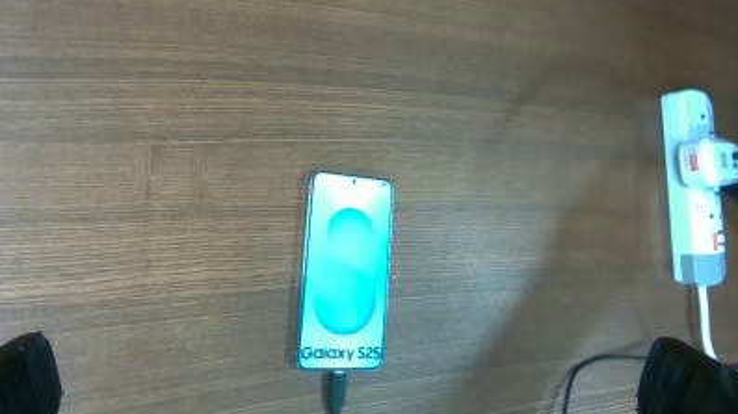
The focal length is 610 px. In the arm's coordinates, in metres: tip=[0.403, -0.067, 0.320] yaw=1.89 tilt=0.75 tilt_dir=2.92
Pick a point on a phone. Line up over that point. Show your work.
Phone: pixel (350, 201)
Going straight down, the gripper lands at: (133, 279)
Offset right in the image ≈ 0.153 m
Offset up in the image ≈ 0.059 m
Image right, in the arm's axes = (cos(yaw), sin(yaw)) = (cos(1.89), sin(1.89)) = (-0.314, 0.949)
Image up, in the arm's axes = (-sin(yaw), cos(yaw)) = (-0.949, -0.314)
Move = offset right * image right + offset up * image up = 0.153 * (-0.314, 0.949) + 0.059 * (-0.949, -0.314) = (-0.104, 0.127) m
New position = tip + move = (0.403, -0.067) + (-0.104, 0.127) = (0.299, 0.060) m
Length of the move = sqrt((-0.104)^2 + 0.127^2) = 0.164 m
Lined up before moving (within 0.02 m)? 0.164 >= 0.02, so no
